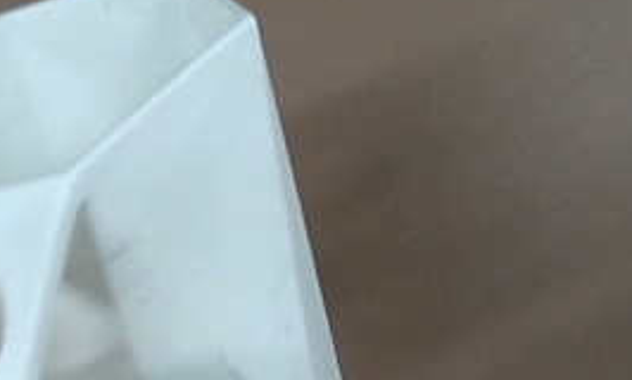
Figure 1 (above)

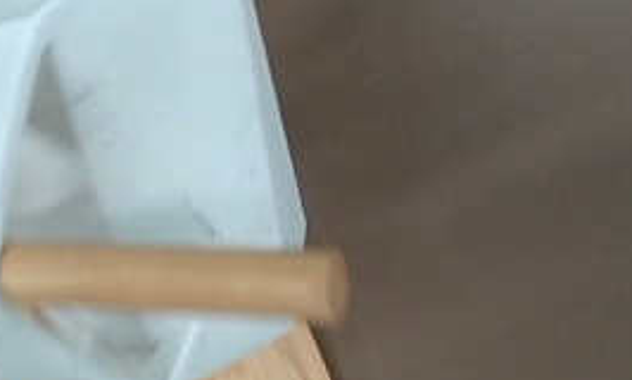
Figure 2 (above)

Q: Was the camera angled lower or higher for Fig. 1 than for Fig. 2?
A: Higher.
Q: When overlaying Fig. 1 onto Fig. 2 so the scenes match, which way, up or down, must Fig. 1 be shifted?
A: Up.
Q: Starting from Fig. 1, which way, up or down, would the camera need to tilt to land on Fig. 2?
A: Down.
